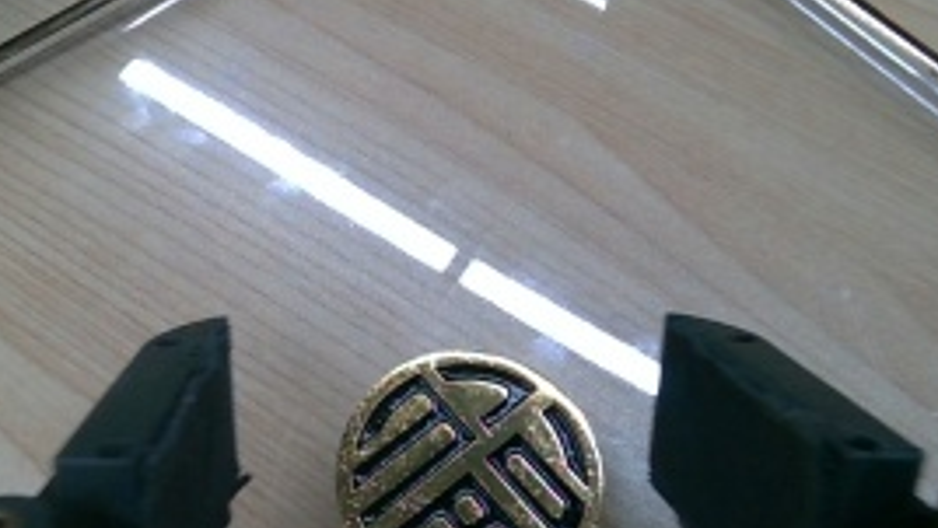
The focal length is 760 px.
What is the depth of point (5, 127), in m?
0.15
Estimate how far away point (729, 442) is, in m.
0.08
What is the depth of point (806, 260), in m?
0.14
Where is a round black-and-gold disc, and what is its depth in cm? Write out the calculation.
Location: (470, 466)
Edges: (337, 484), (600, 484)
Size in the image = 600 - 337 = 263 px
Physical size ≈ 3.8 cm
Distance = focal length · physical size / size in the image = 760 · 3.8 / 263 = 11.0 cm
